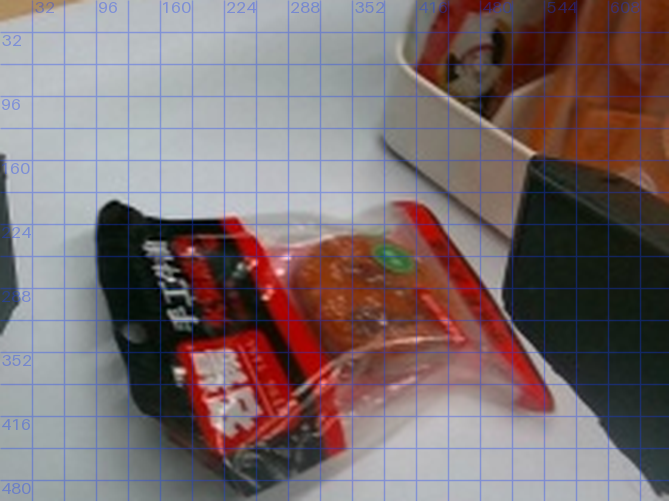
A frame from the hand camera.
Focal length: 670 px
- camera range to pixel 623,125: 28.7 centimetres
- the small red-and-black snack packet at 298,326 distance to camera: 23.8 centimetres
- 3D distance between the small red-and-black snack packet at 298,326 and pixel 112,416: 7.0 centimetres
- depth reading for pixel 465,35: 30.1 centimetres
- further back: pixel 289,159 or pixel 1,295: Pixel 289,159
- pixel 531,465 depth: 25.2 centimetres
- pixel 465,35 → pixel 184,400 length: 19.8 centimetres
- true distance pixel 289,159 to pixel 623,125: 14.2 centimetres
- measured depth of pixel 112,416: 21.5 centimetres
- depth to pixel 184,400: 20.9 centimetres
